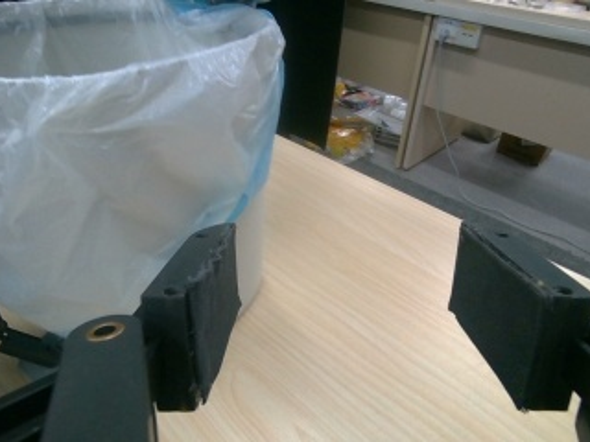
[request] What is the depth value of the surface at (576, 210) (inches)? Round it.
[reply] Close to 65 in.
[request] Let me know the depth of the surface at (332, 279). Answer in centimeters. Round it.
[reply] Roughly 42 cm from the viewpoint.
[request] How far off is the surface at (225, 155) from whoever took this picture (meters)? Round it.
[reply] Roughly 0.24 m.
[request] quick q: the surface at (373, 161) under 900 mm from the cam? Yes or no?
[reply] No
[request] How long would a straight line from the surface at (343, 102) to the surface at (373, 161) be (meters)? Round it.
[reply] Looks like 0.57 m.
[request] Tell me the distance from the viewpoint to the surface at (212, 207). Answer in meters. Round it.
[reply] It's about 0.26 m away.
